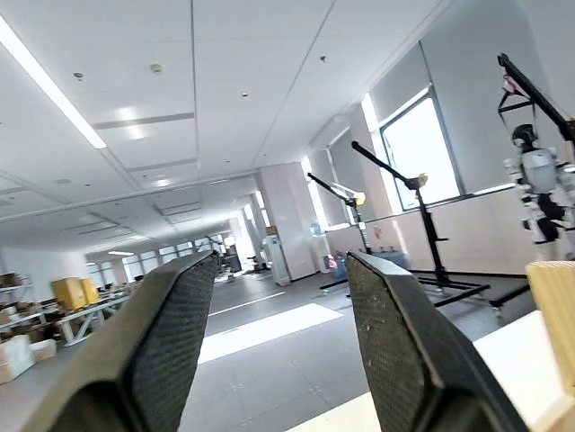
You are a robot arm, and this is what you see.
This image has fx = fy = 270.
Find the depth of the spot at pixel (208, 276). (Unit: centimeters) Roughly 9.1 cm from the viewpoint.
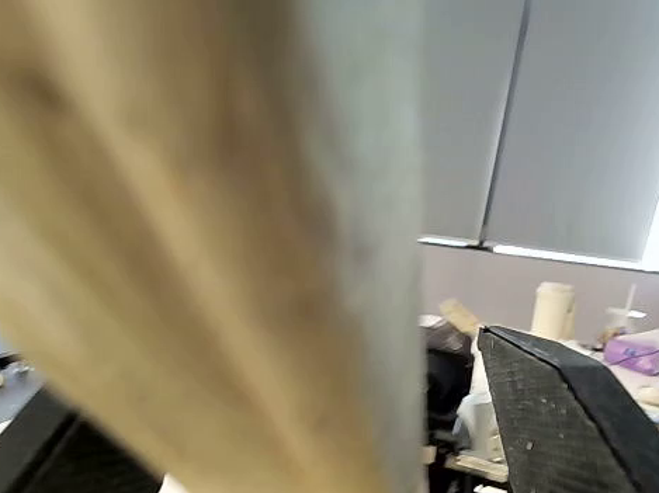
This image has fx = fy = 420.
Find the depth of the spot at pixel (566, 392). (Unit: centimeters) Roughly 5.9 cm from the viewpoint.
